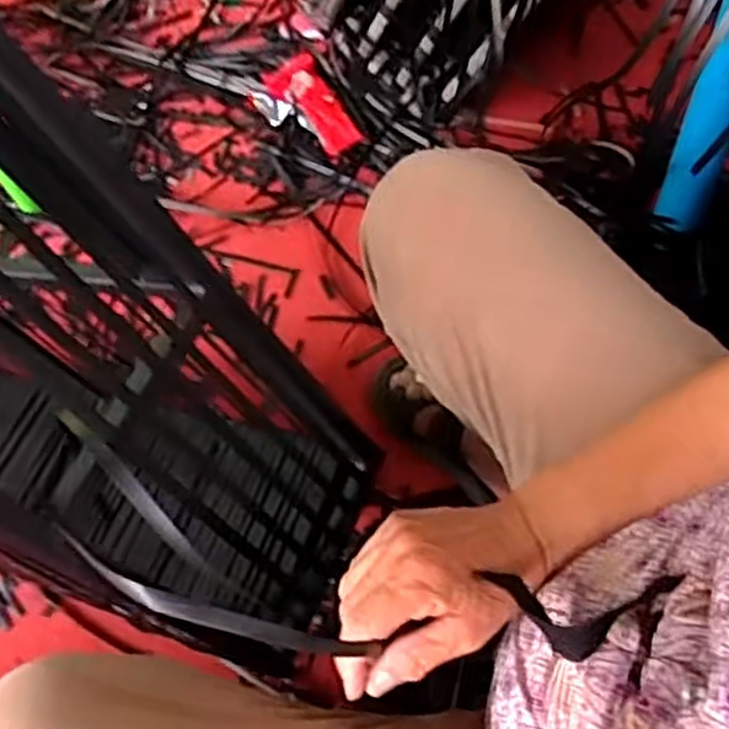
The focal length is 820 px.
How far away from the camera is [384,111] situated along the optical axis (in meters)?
1.193

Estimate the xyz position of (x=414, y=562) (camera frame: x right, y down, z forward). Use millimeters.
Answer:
(28, 102, 426)

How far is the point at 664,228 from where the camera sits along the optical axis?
100.8 cm

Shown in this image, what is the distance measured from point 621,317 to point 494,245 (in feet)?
0.309

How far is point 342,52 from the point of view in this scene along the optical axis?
127.0cm

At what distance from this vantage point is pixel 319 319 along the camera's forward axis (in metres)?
1.078

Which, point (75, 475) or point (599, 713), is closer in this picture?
point (599, 713)

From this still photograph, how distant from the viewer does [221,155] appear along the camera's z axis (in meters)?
1.221

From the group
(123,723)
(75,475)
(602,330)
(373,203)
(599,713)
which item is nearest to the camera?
(599,713)

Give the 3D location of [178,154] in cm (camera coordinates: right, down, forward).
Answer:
(-26.8, -31.1, 122.9)

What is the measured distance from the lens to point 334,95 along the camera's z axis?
47.40 inches

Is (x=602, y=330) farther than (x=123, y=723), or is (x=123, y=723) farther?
(x=602, y=330)

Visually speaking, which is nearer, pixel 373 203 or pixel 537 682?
pixel 537 682

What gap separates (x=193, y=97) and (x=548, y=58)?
549mm

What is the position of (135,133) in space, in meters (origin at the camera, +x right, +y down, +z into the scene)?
(-0.331, -0.342, 1.235)

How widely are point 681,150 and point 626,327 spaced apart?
1.739 feet

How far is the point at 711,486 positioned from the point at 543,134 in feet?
2.894

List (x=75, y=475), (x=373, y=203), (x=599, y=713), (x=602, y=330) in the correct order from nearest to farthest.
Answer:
(x=599, y=713) → (x=75, y=475) → (x=602, y=330) → (x=373, y=203)

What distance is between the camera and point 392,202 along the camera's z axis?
21.50 inches

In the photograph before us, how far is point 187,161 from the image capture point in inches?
48.21

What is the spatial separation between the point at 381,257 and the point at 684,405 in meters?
0.228

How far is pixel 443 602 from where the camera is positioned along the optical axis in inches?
16.81

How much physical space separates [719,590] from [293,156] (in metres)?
1.002
